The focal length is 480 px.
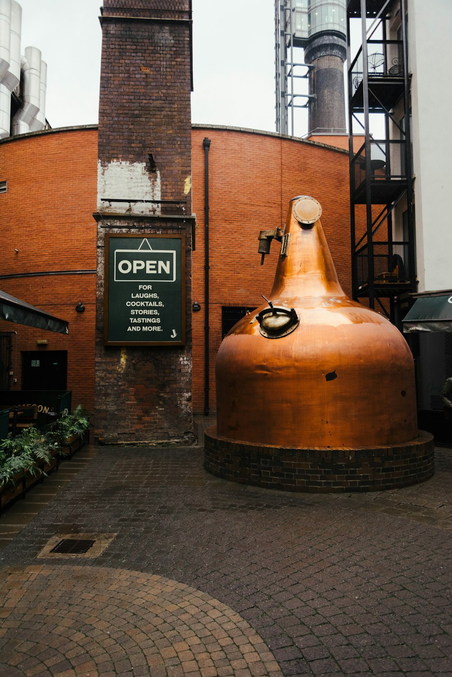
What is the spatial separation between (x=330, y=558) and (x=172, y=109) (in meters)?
9.98

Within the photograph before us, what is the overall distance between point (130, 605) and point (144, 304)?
7.29 metres

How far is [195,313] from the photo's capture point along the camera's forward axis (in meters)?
16.0

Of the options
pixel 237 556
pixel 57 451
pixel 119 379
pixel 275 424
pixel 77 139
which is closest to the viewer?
pixel 237 556

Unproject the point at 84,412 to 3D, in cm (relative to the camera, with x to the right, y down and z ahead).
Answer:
(-411, 215, 1384)

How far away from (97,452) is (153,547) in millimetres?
5279

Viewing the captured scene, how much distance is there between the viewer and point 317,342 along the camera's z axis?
682cm

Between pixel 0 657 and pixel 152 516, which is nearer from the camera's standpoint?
pixel 0 657

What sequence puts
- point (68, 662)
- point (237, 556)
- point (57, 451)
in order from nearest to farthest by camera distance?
1. point (68, 662)
2. point (237, 556)
3. point (57, 451)

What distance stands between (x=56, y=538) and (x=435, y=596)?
371 centimetres

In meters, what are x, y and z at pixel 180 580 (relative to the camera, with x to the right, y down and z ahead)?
(-0.39, 2.06, 4.06)

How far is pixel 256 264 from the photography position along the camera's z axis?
16.4 metres

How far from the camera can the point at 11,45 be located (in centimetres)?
2623

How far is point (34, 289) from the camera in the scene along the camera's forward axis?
16141mm

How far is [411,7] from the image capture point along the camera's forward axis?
12.7 m

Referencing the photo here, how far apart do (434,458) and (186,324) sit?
5536 mm

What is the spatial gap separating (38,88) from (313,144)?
22200 mm

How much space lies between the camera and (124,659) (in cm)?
296

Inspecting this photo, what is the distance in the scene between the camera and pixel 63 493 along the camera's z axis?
6.73 m

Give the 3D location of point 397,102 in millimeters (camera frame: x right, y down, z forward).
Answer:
(5151, -7091, 14273)

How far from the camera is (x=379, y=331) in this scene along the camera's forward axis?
282 inches

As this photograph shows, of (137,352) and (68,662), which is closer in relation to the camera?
(68,662)

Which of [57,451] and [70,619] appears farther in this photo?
[57,451]
